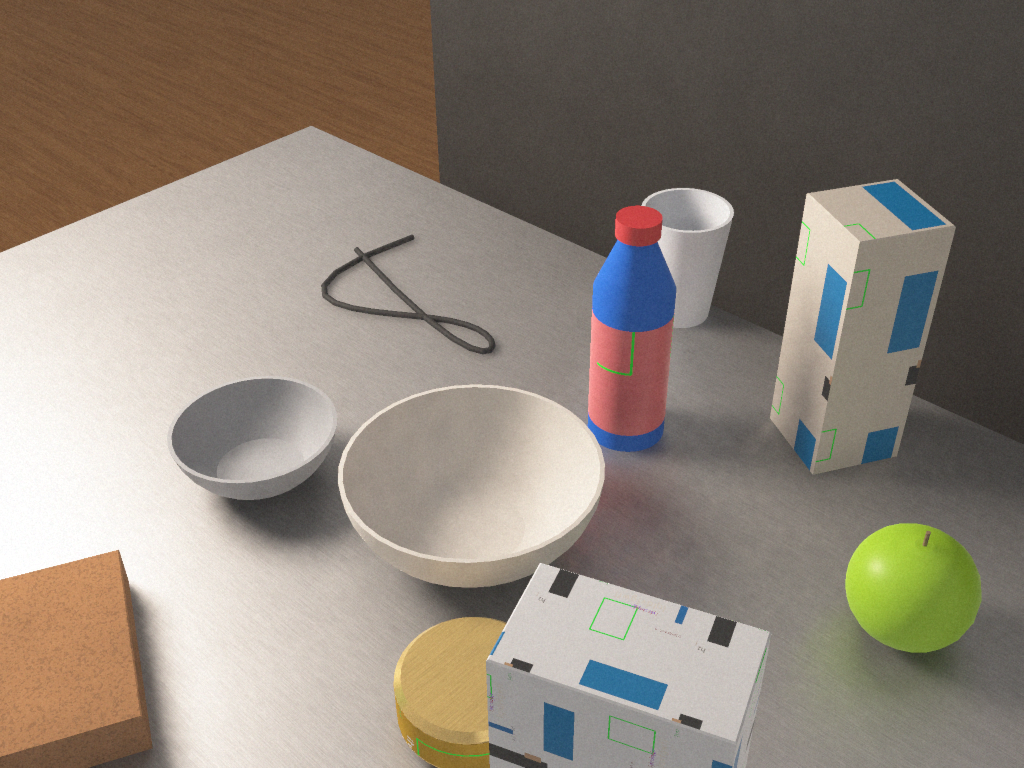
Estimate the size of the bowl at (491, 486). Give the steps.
Physical size ≈ 16.6 cm
Edge pixels: (339, 486), (602, 486)
Size in the image = 602 - 339 = 263 px
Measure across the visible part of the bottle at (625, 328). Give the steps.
Physical size ≈ 5.5 cm
Edge pixels: (591, 326), (672, 331)
Size in the image = sqrt((672 - 591)^2 + (331 - 326)^2) = 81 px
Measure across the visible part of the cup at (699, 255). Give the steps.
Physical size ≈ 9.6 cm
Edge pixels: (683, 188), (711, 301)
Size in the image = sqrt((711 - 683)^2 + (301 - 188)^2) = 116 px
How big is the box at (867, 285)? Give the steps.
Physical size ≈ 19.9 cm
Edge pixels: (838, 468), (885, 181)
Size in the image = sqrt((885 - 838)^2 + (468 - 181)^2) = 291 px
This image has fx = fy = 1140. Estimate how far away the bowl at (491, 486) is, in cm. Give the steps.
Distance = focal length * physical size / size in the image = 1140 * 16.6 / 263 = 72.0 cm
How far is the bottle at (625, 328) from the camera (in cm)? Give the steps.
Distance = focal length * physical size / size in the image = 1140 * 5.5 / 81 = 77.4 cm
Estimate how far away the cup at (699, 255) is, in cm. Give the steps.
Distance = focal length * physical size / size in the image = 1140 * 9.6 / 116 = 94.3 cm
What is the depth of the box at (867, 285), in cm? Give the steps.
Distance = focal length * physical size / size in the image = 1140 * 19.9 / 291 = 78.0 cm
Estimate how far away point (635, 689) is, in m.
0.449
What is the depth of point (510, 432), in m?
0.790
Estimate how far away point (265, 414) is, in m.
0.830
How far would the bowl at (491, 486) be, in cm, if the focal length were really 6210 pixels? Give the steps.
Distance = focal length * physical size / size in the image = 6210 * 16.6 / 263 = 392.0 cm
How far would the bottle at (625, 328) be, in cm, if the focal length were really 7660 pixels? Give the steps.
Distance = focal length * physical size / size in the image = 7660 * 5.5 / 81 = 520.1 cm
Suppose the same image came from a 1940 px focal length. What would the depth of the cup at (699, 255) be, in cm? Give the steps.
Distance = focal length * physical size / size in the image = 1940 * 9.6 / 116 = 160.6 cm
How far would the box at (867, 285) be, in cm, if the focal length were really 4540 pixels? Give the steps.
Distance = focal length * physical size / size in the image = 4540 * 19.9 / 291 = 310.5 cm
